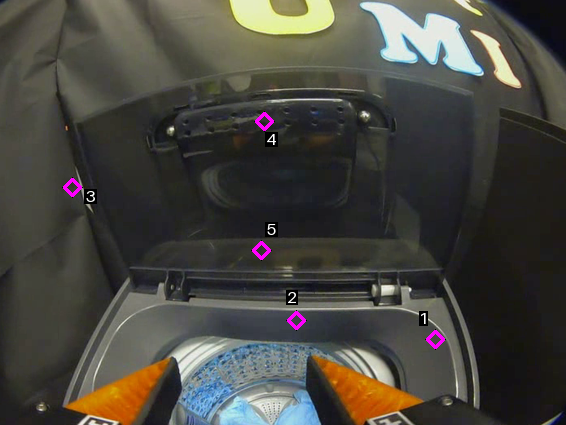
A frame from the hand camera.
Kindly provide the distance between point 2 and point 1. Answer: 0.148 m
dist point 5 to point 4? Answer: 0.144 m
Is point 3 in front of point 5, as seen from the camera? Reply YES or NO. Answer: NO
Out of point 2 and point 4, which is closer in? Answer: point 4
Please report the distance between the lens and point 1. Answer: 0.201 m
